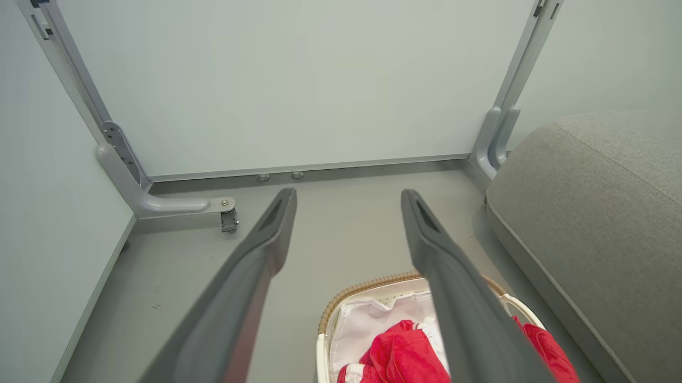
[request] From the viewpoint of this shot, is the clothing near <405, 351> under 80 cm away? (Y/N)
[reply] Y
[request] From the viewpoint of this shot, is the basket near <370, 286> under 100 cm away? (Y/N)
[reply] Y
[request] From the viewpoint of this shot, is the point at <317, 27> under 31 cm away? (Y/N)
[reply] N
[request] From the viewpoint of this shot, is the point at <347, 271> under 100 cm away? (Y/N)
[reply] Y
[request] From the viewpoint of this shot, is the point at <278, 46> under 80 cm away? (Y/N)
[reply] Y
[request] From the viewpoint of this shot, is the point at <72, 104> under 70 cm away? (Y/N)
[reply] Y
